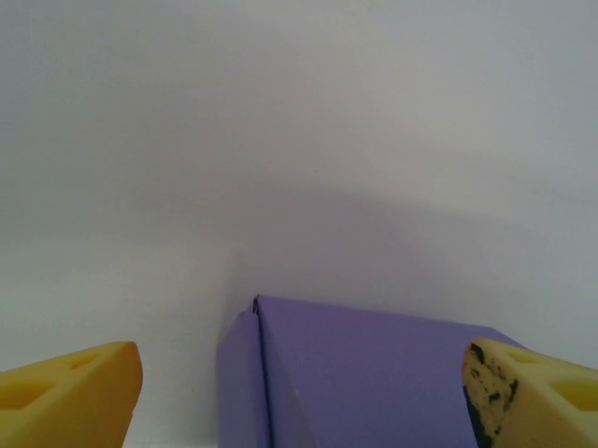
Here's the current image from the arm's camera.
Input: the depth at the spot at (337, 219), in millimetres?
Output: Around 198 mm
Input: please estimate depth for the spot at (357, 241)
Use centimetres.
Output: Around 20.2 cm
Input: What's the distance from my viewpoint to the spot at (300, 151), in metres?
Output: Around 0.192 m
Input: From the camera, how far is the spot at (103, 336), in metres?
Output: Around 0.149 m
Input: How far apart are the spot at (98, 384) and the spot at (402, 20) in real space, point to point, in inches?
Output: Around 9.6 in
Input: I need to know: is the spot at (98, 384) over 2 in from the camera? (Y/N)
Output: Y
